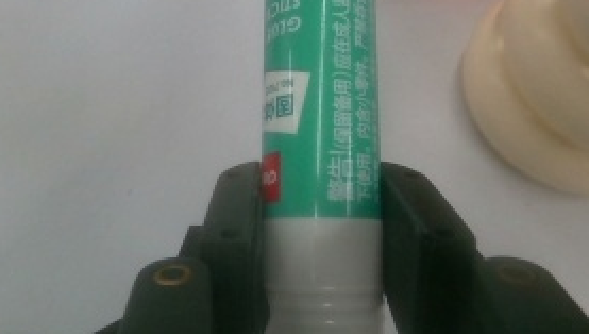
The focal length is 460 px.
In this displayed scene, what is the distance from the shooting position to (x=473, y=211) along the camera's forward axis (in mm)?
205

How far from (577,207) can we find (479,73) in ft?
0.25

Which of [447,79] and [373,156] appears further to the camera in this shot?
[447,79]

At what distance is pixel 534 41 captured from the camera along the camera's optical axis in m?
0.17

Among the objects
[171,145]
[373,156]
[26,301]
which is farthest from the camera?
[171,145]

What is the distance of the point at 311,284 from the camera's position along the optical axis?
3.32 inches

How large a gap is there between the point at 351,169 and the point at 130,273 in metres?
0.12

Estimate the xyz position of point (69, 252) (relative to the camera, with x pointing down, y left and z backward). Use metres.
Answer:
(0.033, 0.087, -0.173)

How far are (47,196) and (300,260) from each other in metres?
0.14

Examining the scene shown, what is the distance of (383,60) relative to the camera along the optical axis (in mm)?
225

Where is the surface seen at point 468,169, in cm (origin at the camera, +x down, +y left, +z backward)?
(0.1, -7.9, -21.2)

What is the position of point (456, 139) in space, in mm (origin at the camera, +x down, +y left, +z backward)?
(-13, -74, -216)

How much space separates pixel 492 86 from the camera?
7.69 inches

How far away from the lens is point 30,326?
0.16 m

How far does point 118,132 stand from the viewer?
192 millimetres

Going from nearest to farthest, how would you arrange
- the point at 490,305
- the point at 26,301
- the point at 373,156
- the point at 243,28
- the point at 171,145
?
the point at 490,305, the point at 373,156, the point at 26,301, the point at 171,145, the point at 243,28

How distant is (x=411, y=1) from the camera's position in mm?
240

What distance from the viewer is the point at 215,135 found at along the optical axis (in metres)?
0.20

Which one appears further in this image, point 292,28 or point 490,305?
point 292,28

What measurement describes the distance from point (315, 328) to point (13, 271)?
138 mm

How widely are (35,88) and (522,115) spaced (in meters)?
0.20

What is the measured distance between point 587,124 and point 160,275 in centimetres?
15.9

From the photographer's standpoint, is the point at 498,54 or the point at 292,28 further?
the point at 498,54
